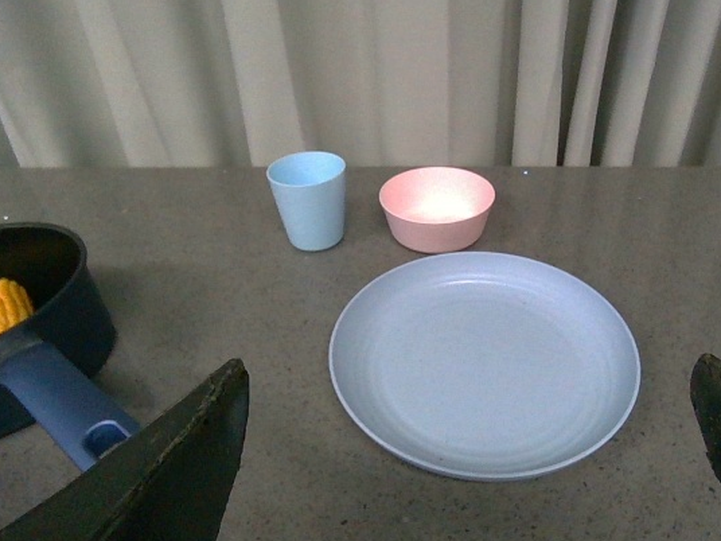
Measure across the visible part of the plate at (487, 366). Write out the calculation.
True span ~ 21.4 cm
Edge pixels: (330, 366), (639, 366)
Span in pixels = 639 - 330 = 309 px
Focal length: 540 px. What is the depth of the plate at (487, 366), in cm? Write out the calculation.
Depth = focal length * true span / span in pixels = 540 * 21.4 / 309 = 37.4 cm
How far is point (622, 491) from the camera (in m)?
0.32
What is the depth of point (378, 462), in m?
0.34
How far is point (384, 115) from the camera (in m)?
0.69
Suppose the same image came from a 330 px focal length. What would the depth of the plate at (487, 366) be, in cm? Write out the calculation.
Depth = focal length * true span / span in pixels = 330 * 21.4 / 309 = 22.9 cm
